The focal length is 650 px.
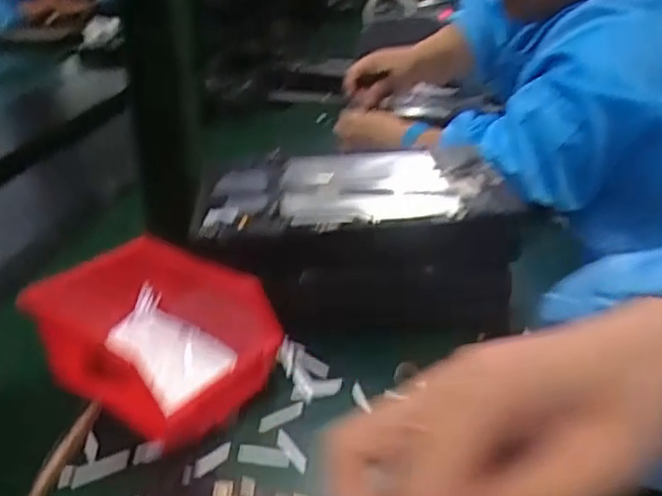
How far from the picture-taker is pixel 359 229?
47.9 centimetres

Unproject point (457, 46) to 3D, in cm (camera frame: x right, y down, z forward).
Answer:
(18.1, -29.0, 92.9)

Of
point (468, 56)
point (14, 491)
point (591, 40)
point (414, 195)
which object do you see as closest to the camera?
point (14, 491)

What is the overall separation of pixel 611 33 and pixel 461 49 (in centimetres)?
33.0

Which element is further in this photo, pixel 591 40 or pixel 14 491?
pixel 591 40

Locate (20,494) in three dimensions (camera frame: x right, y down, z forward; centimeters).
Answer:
(-20.3, 16.1, 42.6)

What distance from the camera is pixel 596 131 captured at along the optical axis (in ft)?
2.119

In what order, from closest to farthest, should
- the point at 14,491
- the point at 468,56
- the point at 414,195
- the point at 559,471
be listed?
the point at 559,471, the point at 14,491, the point at 414,195, the point at 468,56

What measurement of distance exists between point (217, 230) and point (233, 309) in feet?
0.189

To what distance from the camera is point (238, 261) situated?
471 mm

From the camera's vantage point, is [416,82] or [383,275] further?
[416,82]

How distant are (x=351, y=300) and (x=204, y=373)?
12.1 cm

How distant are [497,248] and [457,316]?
0.212 feet

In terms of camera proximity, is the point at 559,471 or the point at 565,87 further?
the point at 565,87

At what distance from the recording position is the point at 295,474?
0.391m

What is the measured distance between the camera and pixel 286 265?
0.477 m

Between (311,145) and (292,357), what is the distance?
25.20 inches

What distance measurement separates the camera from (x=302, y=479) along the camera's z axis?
386 millimetres

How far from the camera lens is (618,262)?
273 millimetres

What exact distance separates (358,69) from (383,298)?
1.517 feet

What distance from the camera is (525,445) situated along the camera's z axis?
7.26 inches

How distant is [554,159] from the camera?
659 mm

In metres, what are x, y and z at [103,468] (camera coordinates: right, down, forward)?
(-0.137, 0.133, 0.391)
